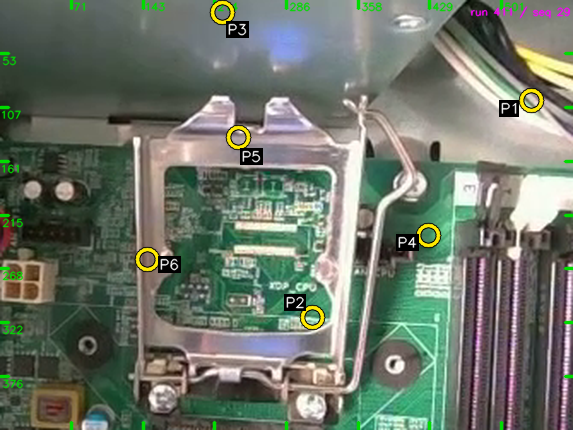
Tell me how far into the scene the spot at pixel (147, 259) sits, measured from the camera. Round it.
about 0.15 m
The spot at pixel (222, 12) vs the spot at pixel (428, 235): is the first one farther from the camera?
no
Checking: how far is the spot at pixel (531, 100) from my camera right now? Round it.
about 0.16 m
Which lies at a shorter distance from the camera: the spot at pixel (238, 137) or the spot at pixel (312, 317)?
the spot at pixel (238, 137)
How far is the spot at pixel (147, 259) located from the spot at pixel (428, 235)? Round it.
about 0.07 m
